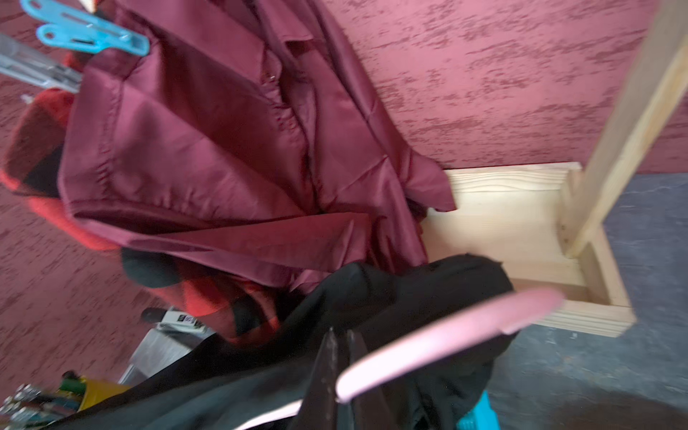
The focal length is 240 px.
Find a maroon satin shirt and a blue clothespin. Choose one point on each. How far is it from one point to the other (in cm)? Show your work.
Maroon satin shirt: pixel (240, 162), depth ≈ 21.9 cm
Blue clothespin: pixel (75, 30), depth ≈ 15.6 cm
Difference in the image plane ≈ 10.6 cm
Depth difference = 21.9 − 15.6 = 6.3 cm
Straight-line distance = √(difference in the image plane² + depth difference²) = √(10.6² + 6.3²) = 12.3 cm
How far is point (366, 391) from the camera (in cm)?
6.7
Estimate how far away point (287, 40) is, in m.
0.26
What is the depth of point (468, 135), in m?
0.45
